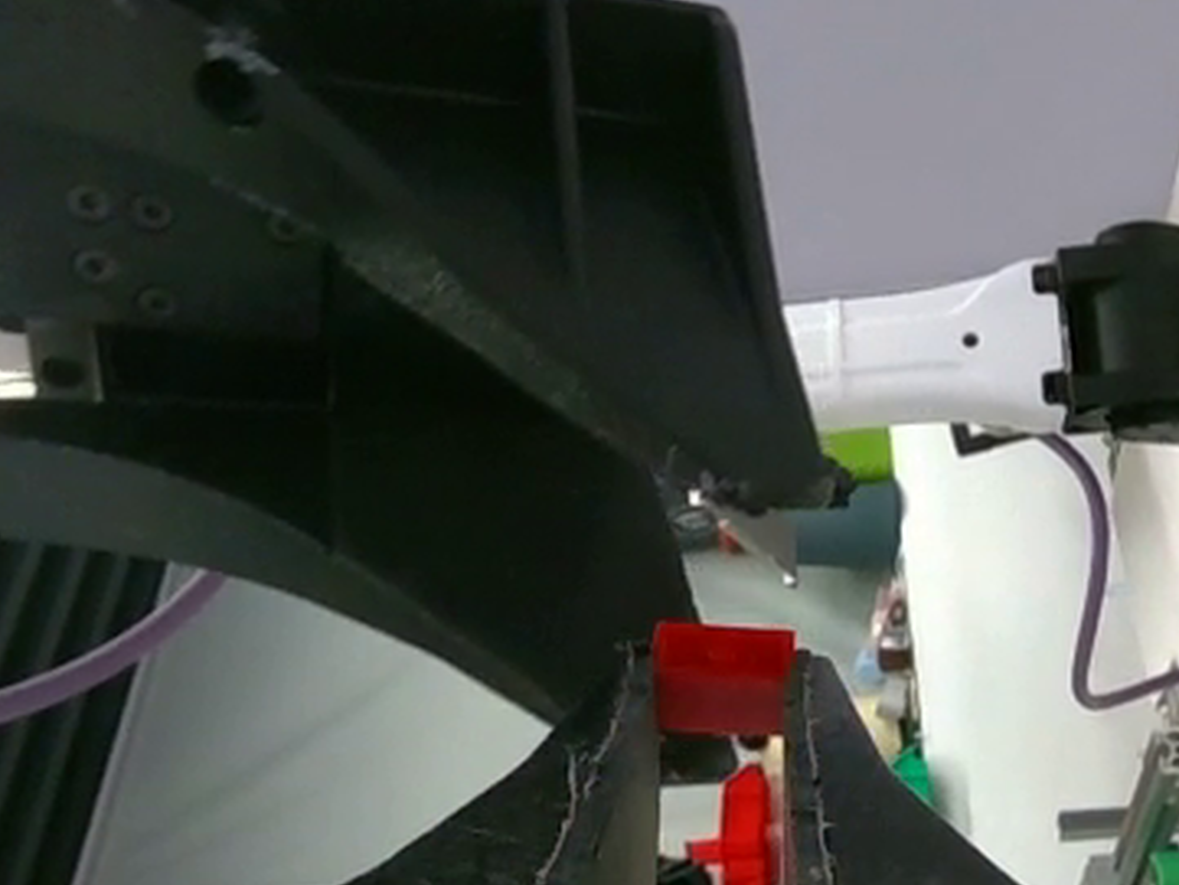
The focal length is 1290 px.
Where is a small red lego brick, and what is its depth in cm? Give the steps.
Location: (720, 677)
Edge pixels: (719, 735), (726, 624)
Size in pixels = √((726 - 719)² + (735 - 624)²) = 111 px
True size ≈ 1.2 cm
Depth = focal length · true size / size in pixels = 1290 · 1.2 / 111 = 13.9 cm
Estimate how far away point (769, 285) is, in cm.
15.2
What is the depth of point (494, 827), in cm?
9.1
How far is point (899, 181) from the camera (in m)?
0.859
